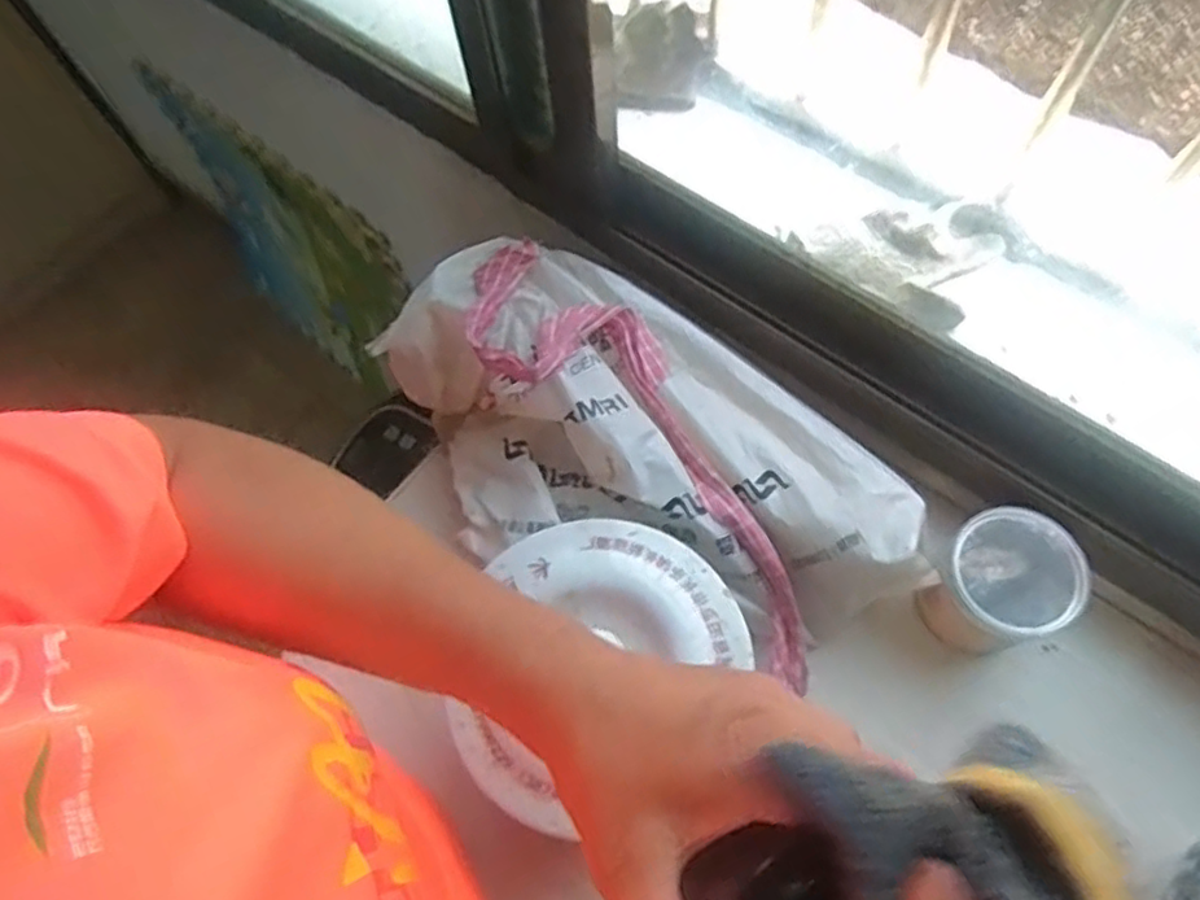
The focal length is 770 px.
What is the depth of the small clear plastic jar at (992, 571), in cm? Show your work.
Edges: (915, 592), (1090, 590)
True size: about 12.0 cm
Apparent size = sqrt((1090 - 915)^2 + (592 - 590)^2) = 175 px
Depth = focal length * true size / apparent size = 770 * 12.0 / 175 = 52.8 cm
